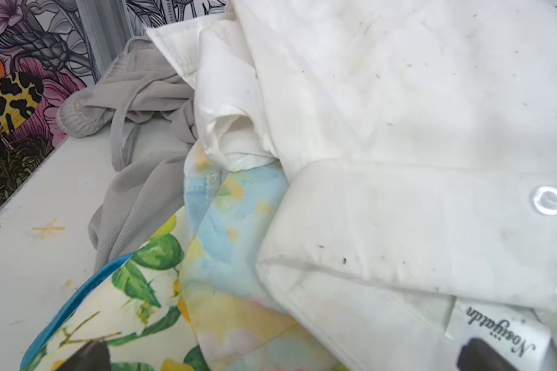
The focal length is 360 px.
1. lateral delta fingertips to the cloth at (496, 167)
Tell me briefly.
The lateral offset of the cloth at (496, 167) from the gripper fingertips is 3.4 in right.
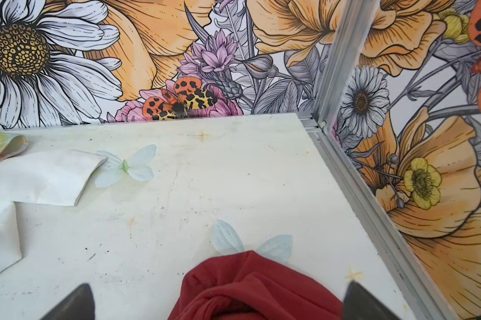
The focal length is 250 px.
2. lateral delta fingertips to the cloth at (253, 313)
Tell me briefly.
The lateral offset of the cloth at (253, 313) from the gripper fingertips is 1.1 in right.
